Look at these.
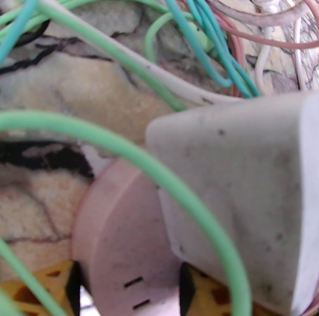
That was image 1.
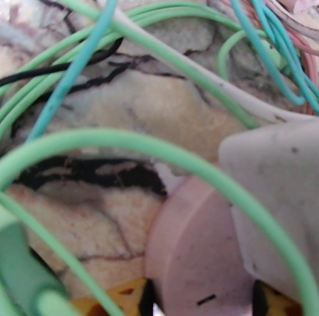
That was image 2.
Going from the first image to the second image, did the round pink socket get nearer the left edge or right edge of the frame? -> right edge
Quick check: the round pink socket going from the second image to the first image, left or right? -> left
